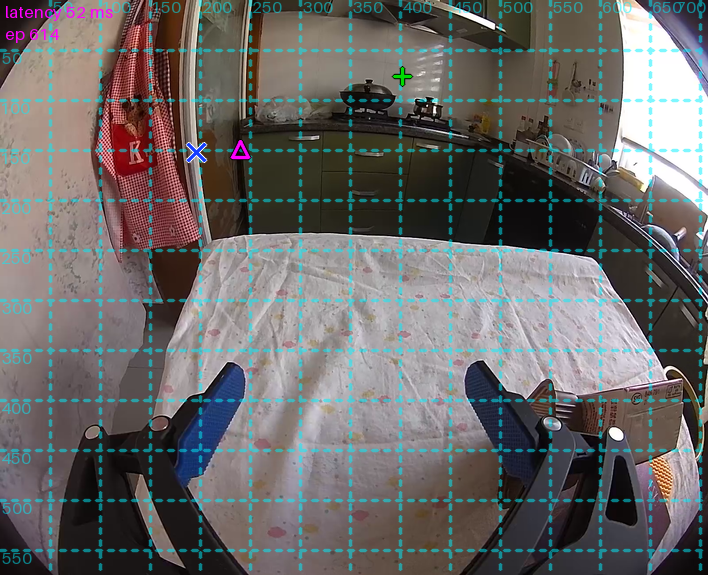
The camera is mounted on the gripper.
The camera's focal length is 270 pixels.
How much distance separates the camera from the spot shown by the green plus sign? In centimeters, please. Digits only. 140.5
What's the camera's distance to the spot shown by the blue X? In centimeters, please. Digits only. 61.9
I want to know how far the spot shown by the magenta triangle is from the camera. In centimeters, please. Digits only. 117.0
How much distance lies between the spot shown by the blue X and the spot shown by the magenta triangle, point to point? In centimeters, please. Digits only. 65.0
